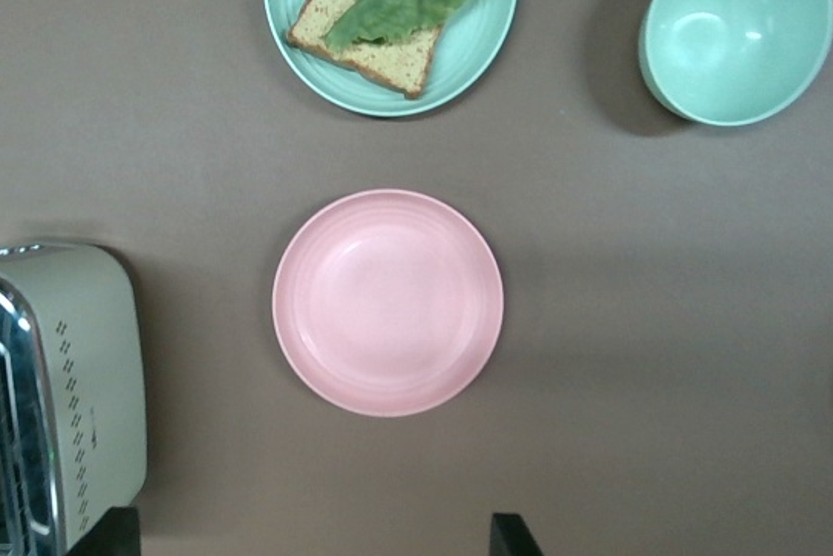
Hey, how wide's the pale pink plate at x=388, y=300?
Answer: Around 0.201 m across.
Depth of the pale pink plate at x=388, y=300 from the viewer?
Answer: About 0.532 m from the camera.
